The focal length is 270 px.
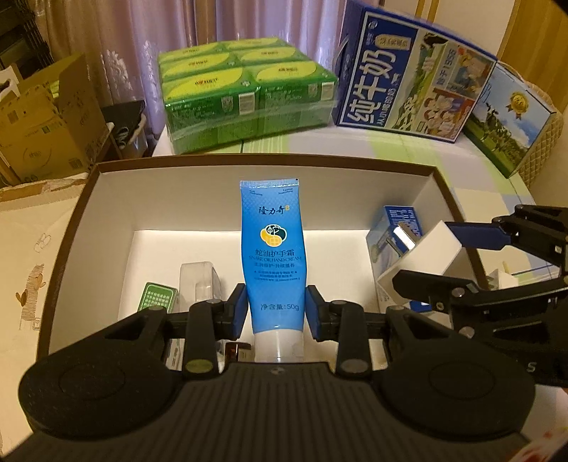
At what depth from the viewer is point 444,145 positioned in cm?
45.5

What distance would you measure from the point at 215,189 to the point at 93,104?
3.195 feet

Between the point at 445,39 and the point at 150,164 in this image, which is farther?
the point at 445,39

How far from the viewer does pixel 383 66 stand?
33.8cm

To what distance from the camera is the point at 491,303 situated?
0.084 meters

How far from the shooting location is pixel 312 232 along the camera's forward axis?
1.042ft

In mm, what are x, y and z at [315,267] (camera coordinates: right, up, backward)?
(42, -48, -293)

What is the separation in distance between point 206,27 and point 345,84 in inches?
38.92

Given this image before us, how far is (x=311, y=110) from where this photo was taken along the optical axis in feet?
1.291

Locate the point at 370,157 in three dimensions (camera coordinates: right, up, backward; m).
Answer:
(0.153, 0.112, -0.409)

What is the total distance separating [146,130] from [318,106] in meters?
1.373

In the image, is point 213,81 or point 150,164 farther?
point 213,81

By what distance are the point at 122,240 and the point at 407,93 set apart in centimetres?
48.4

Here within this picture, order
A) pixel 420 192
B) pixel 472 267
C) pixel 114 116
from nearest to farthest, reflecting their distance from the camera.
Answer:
pixel 472 267 < pixel 420 192 < pixel 114 116

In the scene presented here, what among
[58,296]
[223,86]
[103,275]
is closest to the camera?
[58,296]

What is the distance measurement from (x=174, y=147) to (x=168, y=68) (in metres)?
0.151

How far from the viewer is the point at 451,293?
0.358 feet

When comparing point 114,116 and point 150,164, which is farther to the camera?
point 114,116

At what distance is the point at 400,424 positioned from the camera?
0.124ft

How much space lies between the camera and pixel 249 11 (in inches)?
37.94

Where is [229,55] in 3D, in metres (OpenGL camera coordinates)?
(-0.085, 0.299, -0.393)

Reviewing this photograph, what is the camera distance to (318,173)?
23.8 centimetres

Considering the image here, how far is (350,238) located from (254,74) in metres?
0.276
